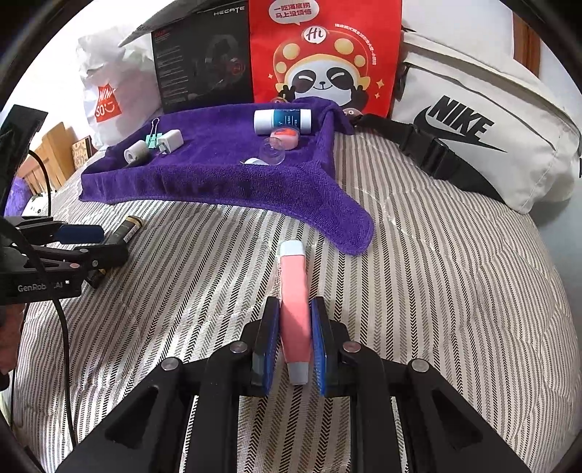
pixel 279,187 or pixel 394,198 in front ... pixel 279,187
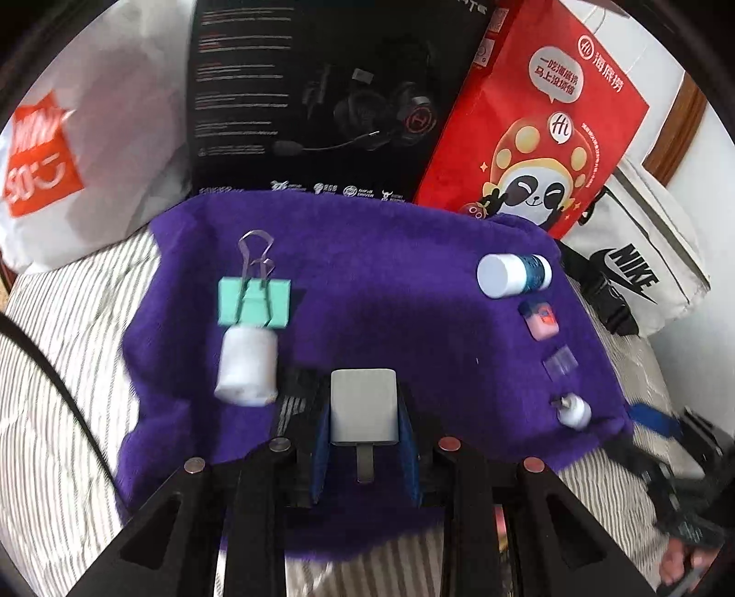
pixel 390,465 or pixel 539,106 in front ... pixel 390,465
